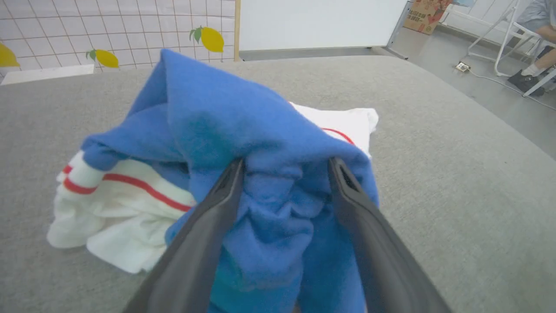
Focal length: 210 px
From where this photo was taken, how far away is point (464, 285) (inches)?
6.8
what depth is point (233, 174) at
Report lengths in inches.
3.8
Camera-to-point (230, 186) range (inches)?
3.5
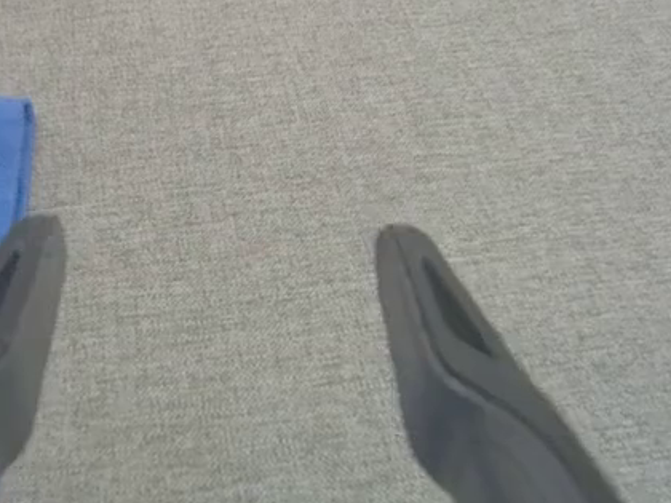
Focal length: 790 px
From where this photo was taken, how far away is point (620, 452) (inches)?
6.7
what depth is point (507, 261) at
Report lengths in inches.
7.5
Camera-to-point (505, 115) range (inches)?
8.5
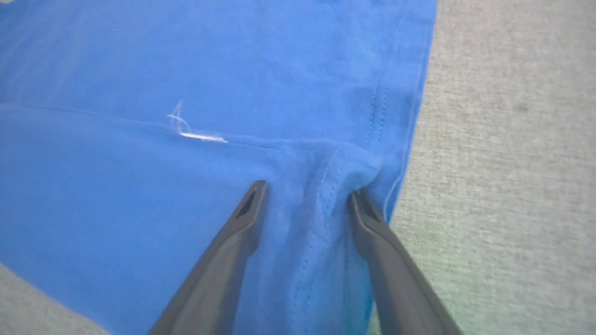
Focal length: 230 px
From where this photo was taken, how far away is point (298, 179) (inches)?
4.2
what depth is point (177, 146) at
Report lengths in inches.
4.8
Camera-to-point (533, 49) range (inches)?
4.4
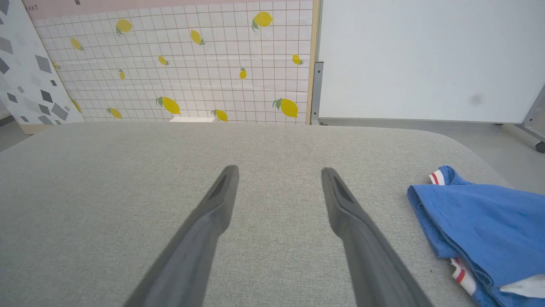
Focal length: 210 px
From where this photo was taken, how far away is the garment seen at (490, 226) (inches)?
8.7
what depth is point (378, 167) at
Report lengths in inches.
13.5
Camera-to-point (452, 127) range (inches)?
40.7
